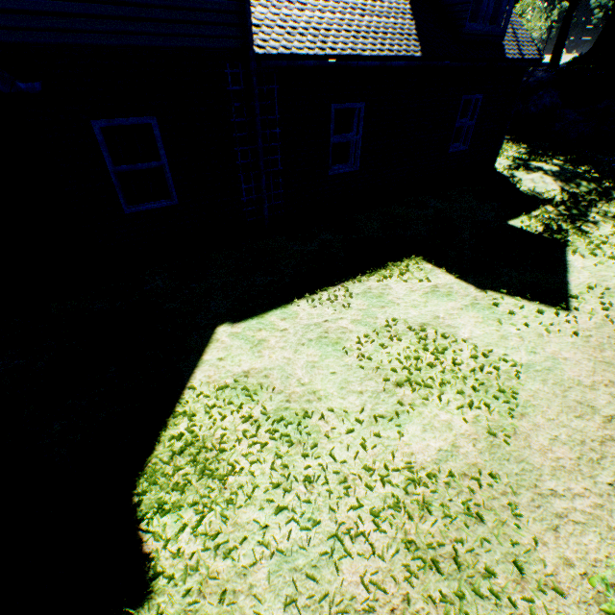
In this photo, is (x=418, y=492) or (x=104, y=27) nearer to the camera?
(x=418, y=492)

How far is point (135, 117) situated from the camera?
5.43 metres

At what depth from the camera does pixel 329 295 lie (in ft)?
18.6

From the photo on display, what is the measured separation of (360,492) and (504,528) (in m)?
1.33

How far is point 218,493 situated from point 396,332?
3.30 metres

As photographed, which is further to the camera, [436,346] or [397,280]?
[397,280]

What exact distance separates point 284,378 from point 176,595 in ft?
7.64

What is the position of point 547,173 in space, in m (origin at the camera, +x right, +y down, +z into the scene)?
(8.59, -4.81, 11.02)

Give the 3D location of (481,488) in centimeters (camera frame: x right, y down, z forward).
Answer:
(177, 184, 312)

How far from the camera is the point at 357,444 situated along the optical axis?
349 centimetres

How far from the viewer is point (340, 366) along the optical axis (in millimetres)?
4395

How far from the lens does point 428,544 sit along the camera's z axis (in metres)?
2.75

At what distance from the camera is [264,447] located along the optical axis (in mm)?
3467

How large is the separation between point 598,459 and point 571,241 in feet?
20.1

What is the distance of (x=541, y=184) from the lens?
10539 mm

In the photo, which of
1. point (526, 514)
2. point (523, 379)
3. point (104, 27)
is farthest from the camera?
point (104, 27)

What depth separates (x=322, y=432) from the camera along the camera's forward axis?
3602mm

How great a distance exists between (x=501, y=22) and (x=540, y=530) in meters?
13.0

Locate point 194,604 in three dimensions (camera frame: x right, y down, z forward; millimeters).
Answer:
(-900, 2371, 2451)

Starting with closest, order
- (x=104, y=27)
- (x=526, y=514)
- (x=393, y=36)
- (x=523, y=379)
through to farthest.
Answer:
1. (x=526, y=514)
2. (x=523, y=379)
3. (x=104, y=27)
4. (x=393, y=36)

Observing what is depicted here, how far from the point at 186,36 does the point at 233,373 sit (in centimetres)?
572

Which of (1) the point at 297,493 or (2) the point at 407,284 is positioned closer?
(1) the point at 297,493

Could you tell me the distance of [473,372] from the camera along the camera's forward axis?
430cm
